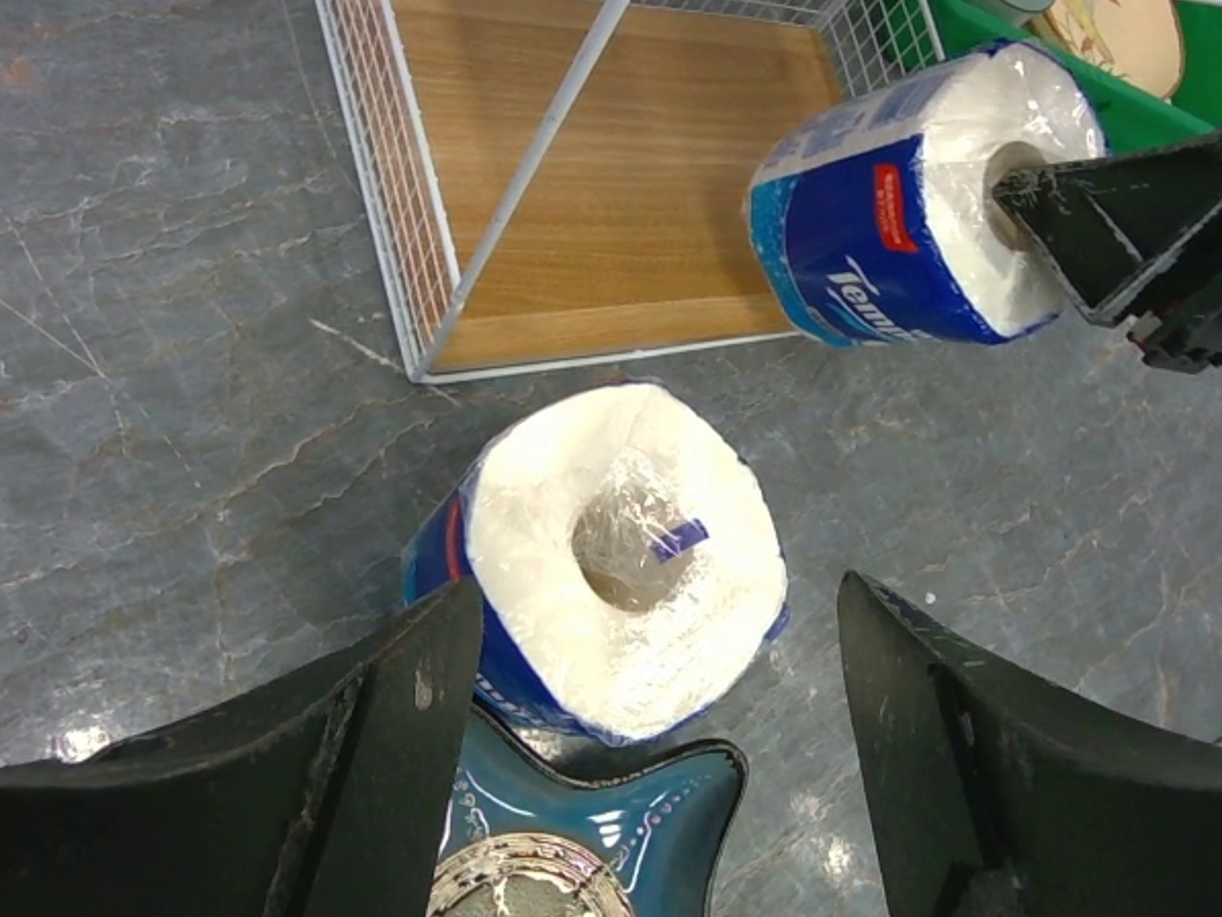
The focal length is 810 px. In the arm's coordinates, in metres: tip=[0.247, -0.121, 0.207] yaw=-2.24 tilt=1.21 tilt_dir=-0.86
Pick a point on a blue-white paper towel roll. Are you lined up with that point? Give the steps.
Blue-white paper towel roll: at (885, 242)
Spot straight below the gripper: (525, 639)
Error right in the picture ≈ 0.126 m
Error up in the picture ≈ 0.150 m
Picture right, in the arm's axes = (cos(yaw), sin(yaw)) = (cos(-2.24), sin(-2.24)) = (-0.620, -0.784)
Picture up, in the arm's axes = (-sin(yaw), cos(yaw)) = (0.784, -0.620)
Move = error right × picture right + error up × picture up = 0.126 × (-0.620, -0.784) + 0.150 × (0.784, -0.620) = (0.039, -0.192) m
Target = tip + move = (0.247, -0.121) + (0.039, -0.192) = (0.286, -0.313) m
Length of the move = √(0.039² + (-0.192)²) = 0.196 m
Lined up (within 0.02 m)? 0.196 ≥ 0.02, so no
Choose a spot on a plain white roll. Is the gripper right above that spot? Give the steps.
Plain white roll: at (611, 467)
Spot straight below the gripper: (525, 639)
Error right in the picture ≈ 0.025 m
Error up in the picture ≈ 0.054 m
Picture right, in the arm's axes = (cos(yaw), sin(yaw)) = (cos(-2.24), sin(-2.24)) = (-0.620, -0.784)
Picture up, in the arm's axes = (-sin(yaw), cos(yaw)) = (0.784, -0.620)
Move = error right × picture right + error up × picture up = 0.025 × (-0.620, -0.784) + 0.054 × (0.784, -0.620) = (0.027, -0.053) m
Target = tip + move = (0.247, -0.121) + (0.027, -0.053) = (0.274, -0.174) m
Length of the move = √(0.027² + (-0.053)²) = 0.059 m
Lined up (within 0.02 m)? 0.059 ≥ 0.02, so no
